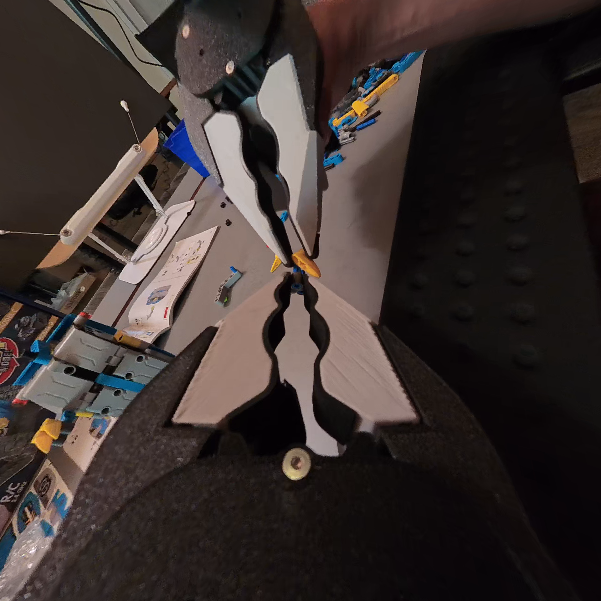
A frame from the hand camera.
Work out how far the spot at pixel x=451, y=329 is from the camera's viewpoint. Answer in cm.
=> 13.5
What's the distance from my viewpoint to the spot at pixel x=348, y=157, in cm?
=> 31.2
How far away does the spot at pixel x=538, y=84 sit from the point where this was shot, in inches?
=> 7.1
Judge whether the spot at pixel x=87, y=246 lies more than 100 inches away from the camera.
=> no
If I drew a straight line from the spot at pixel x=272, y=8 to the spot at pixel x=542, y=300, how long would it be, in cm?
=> 19.3
